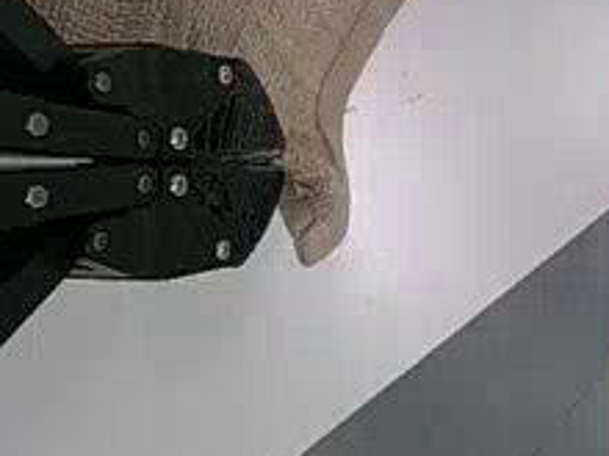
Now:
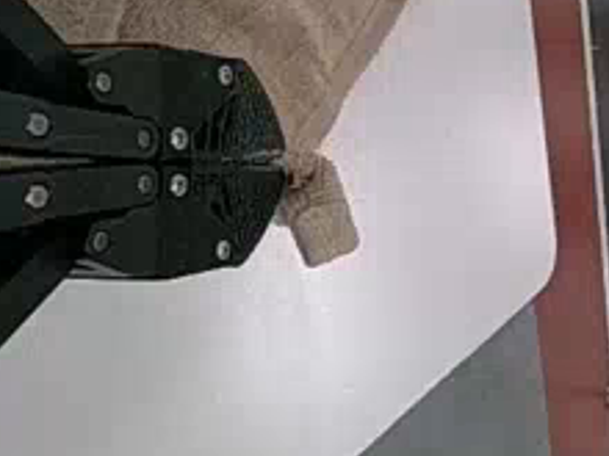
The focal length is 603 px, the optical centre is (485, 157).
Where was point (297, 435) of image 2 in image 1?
[383, 325]
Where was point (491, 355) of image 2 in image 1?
[574, 264]
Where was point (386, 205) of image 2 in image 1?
[467, 107]
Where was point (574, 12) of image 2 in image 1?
out of view
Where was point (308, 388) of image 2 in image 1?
[392, 282]
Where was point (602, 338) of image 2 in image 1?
out of view
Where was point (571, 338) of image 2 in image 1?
out of view
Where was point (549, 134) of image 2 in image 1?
out of view
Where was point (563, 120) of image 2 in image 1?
out of view
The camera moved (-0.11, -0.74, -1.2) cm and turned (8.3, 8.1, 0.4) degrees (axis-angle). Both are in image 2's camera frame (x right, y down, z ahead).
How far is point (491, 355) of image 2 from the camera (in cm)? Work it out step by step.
In image 1: (574, 264)
Lens distortion: small
Corrected for the turn = (574, 264) rotated by (-8.3, -8.1, -0.4) degrees = (491, 355)
Disparity in x = 491 − 491 = 0 px, too small to triangulate
Depth by eye ≈ 207.2 cm
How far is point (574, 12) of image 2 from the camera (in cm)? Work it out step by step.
In image 1: out of view, so can't triangulate
Depth by eye ≈ 289.5 cm
